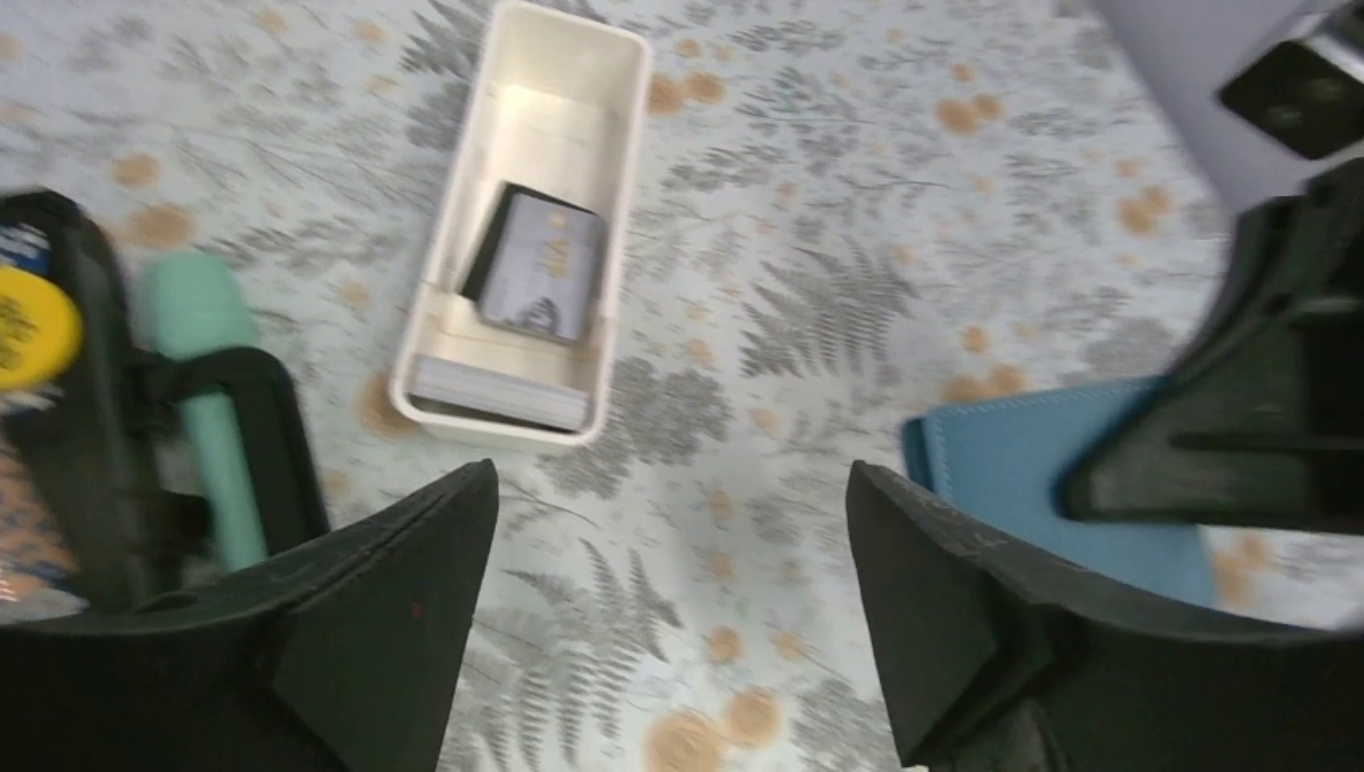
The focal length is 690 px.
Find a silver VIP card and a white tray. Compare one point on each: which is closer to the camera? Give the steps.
Silver VIP card: pixel (547, 261), depth ≈ 40.9 cm
White tray: pixel (560, 89), depth ≈ 46.2 cm
Comparison: 40.9 < 46.2
Closer: silver VIP card
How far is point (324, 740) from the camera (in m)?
0.078
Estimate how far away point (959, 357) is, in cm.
48.9
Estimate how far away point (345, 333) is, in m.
0.379
